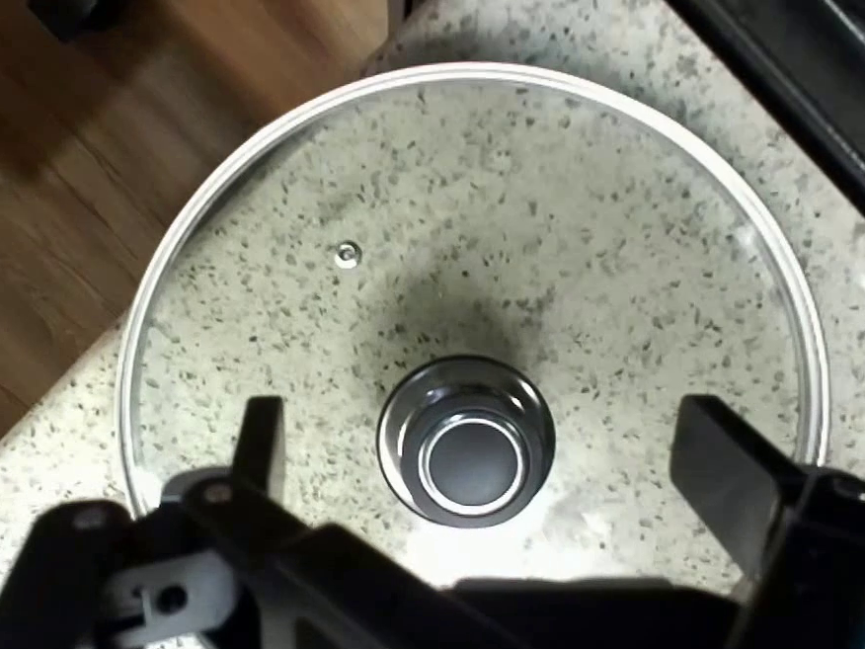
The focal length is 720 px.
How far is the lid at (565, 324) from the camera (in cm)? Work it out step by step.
Real span ≈ 25.7 cm
Edge pixels: (131, 318), (819, 328)
Span in pixels = √((819 - 131)² + (328 - 318)²) = 688 px
Distance = focal length · real span / span in pixels = 720 · 25.7 / 688 = 26.9 cm
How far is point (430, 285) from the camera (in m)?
0.28
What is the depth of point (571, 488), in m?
0.28
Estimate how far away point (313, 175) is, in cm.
27.3
